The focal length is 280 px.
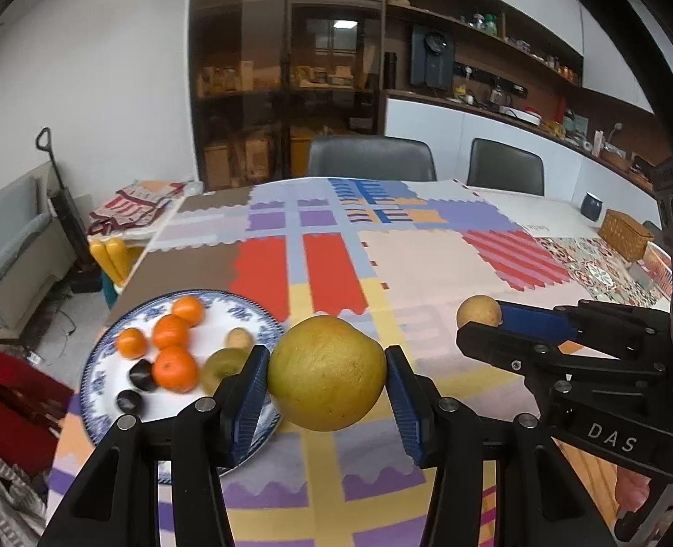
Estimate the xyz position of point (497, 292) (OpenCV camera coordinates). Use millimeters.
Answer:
(218, 24, 332)

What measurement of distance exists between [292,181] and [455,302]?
1.588 feet

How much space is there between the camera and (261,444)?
0.163 meters

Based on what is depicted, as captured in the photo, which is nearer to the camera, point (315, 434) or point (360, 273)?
point (315, 434)

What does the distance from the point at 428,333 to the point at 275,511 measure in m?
0.217

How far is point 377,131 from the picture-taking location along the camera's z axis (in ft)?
3.705

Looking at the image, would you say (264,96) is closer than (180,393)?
No

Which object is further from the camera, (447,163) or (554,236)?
(447,163)

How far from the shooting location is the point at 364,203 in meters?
0.540

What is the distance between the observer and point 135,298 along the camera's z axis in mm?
290

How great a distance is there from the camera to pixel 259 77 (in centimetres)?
97.1

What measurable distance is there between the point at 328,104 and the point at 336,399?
1352mm

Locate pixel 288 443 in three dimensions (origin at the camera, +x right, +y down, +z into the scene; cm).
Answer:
(-3.5, 12.6, 17.8)

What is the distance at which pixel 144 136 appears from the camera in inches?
45.18

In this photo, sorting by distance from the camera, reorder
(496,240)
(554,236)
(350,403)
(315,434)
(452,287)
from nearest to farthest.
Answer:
1. (350,403)
2. (315,434)
3. (452,287)
4. (496,240)
5. (554,236)

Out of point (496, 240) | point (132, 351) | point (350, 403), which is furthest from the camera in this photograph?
point (496, 240)

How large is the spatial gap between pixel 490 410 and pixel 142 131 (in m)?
1.777

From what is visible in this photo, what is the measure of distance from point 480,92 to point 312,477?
76.96 inches

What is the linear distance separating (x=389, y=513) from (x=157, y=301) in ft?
1.013

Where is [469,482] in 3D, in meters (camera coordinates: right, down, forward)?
(0.031, 0.048, 0.046)

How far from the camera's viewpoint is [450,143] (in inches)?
43.86

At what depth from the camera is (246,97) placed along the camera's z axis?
3.399ft

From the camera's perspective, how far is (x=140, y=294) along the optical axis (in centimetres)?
29.7
